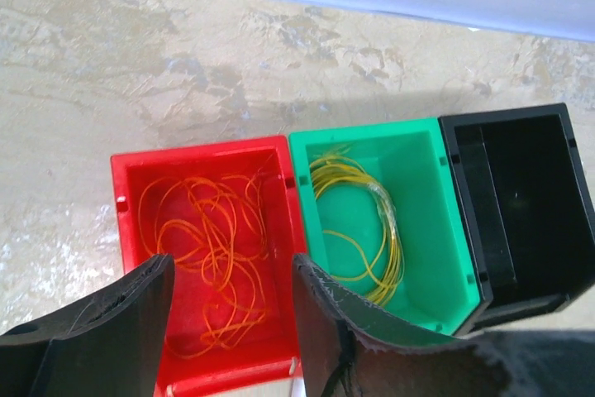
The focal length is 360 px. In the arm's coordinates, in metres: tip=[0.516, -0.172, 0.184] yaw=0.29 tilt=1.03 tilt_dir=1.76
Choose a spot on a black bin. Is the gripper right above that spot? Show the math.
Black bin: at (523, 198)
Going straight down, the gripper lands at: (208, 265)
Error right in the image ≈ 0.290 m
Error up in the image ≈ 0.064 m
Image right, in the arm's axes = (cos(yaw), sin(yaw)) = (cos(0.29), sin(0.29)) = (0.958, 0.286)
Image up, in the arm's axes = (-sin(yaw), cos(yaw)) = (-0.286, 0.958)
Move = error right × image right + error up × image up = 0.290 × (0.958, 0.286) + 0.064 × (-0.286, 0.958) = (0.260, 0.144) m
New position = tip + move = (0.516, -0.172) + (0.260, 0.144) = (0.776, -0.028) m
Length of the move = √(0.260² + 0.144²) = 0.297 m
Lined up (within 0.02 m)? 0.297 ≥ 0.02, so no
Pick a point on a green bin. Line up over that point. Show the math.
Green bin: at (397, 149)
Going straight down, the gripper lands at: (208, 265)
Error right in the image ≈ 0.155 m
Error up in the image ≈ 0.099 m
Image right, in the arm's axes = (cos(yaw), sin(yaw)) = (cos(0.29), sin(0.29)) = (0.958, 0.286)
Image up, in the arm's axes = (-sin(yaw), cos(yaw)) = (-0.286, 0.958)
Move = error right × image right + error up × image up = 0.155 × (0.958, 0.286) + 0.099 × (-0.286, 0.958) = (0.120, 0.139) m
New position = tip + move = (0.516, -0.172) + (0.120, 0.139) = (0.636, -0.033) m
Length of the move = √(0.120² + 0.139²) = 0.184 m
Lined up already (within 0.02 m)? 0.184 ≥ 0.02, so no
